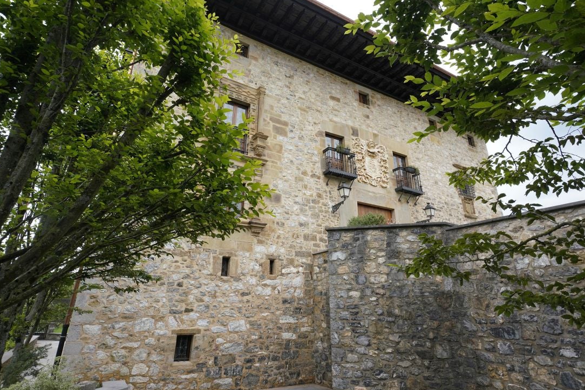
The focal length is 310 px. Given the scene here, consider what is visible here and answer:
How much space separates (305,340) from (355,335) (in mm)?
2628

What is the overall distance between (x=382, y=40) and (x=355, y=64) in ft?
26.4

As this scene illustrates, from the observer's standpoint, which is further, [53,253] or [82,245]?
[82,245]

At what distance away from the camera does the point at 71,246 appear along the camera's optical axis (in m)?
2.27

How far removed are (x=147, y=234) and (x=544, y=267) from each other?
4560 millimetres

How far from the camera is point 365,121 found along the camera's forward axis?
10269mm

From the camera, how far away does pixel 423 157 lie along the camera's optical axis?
11.2 m

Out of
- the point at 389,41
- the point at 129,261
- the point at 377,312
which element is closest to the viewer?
the point at 389,41

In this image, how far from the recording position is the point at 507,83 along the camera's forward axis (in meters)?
2.19

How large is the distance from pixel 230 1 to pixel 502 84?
7.70 m

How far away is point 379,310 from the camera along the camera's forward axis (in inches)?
190

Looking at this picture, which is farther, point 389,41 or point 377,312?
point 377,312

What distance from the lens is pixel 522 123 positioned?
2228mm

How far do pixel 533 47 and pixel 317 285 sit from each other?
22.3ft

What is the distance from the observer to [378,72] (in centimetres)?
1044

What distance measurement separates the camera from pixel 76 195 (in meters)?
2.37

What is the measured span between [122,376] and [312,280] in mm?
4191

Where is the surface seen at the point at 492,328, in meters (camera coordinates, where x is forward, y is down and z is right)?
(4.30, 1.77, 2.67)

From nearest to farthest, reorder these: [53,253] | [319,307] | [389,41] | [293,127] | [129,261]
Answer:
[53,253], [389,41], [129,261], [319,307], [293,127]

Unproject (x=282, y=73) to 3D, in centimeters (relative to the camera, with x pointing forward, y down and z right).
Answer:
(893, -360, -29)

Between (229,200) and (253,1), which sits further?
(253,1)

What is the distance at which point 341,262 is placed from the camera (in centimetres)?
525

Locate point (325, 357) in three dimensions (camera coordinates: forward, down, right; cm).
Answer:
(683, 345, 70)
